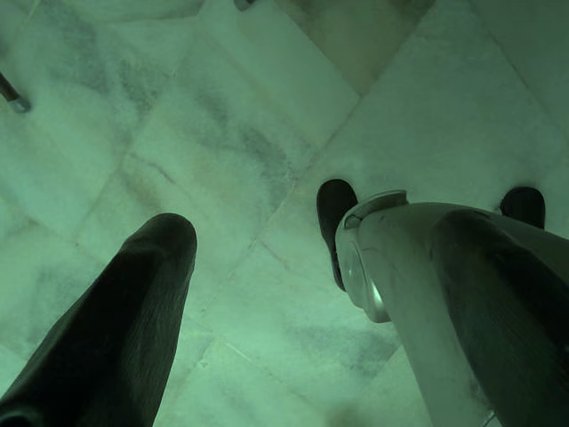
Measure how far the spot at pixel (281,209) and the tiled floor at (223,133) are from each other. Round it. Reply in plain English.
The segment joining the spot at pixel (281,209) and the tiled floor at (223,133) has a length of 15 centimeters.
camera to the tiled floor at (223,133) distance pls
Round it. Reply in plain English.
The distance from the camera to the tiled floor at (223,133) is 56 centimeters.
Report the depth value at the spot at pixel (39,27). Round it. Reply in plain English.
Measured from the camera, the spot at pixel (39,27) is 55 centimeters away.
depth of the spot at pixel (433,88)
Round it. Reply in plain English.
From the lens, the spot at pixel (433,88) is about 53 centimeters away.
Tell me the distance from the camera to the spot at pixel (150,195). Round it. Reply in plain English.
The distance from the camera to the spot at pixel (150,195) is 58 centimeters.
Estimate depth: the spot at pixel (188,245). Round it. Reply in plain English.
The z-distance from the camera to the spot at pixel (188,245) is 9 centimeters.
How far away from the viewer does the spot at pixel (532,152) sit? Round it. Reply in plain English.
The camera is separated from the spot at pixel (532,152) by 53 centimeters.
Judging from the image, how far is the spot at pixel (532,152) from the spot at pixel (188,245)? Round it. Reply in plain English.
Measured in 3D, the distance from the spot at pixel (532,152) to the spot at pixel (188,245) is 60 centimeters.
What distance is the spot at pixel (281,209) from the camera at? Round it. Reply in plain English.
Measured from the camera, the spot at pixel (281,209) is 57 centimeters away.
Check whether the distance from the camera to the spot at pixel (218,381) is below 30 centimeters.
No
